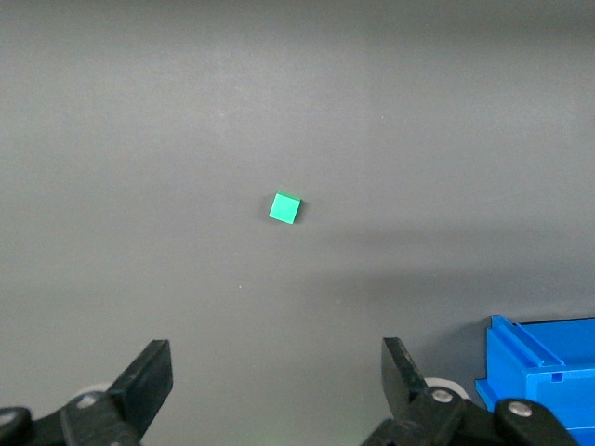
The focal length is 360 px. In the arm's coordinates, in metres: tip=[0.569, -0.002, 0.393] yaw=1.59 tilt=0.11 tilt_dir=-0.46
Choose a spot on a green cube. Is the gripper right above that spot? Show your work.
Green cube: at (285, 204)
Going straight down, the gripper lands at: (306, 219)
Gap right in the image ≈ -0.031 m
Gap up in the image ≈ 0.025 m
Image right, in the arm's axes = (cos(yaw), sin(yaw)) = (cos(1.59), sin(1.59)) = (-0.019, 1.000)
Image up, in the arm's axes = (-sin(yaw), cos(yaw)) = (-1.000, -0.019)
Move = gap right × image right + gap up × image up = -0.031 × (-0.019, 1.000) + 0.025 × (-1.000, -0.019) = (-0.024, -0.031) m
Target = tip + move = (0.569, -0.002) + (-0.024, -0.031) = (0.545, -0.033) m
Length of the move = √((-0.024)² + (-0.031)²) = 0.039 m
Lined up (within 0.02 m)? 0.039 ≥ 0.02, so no
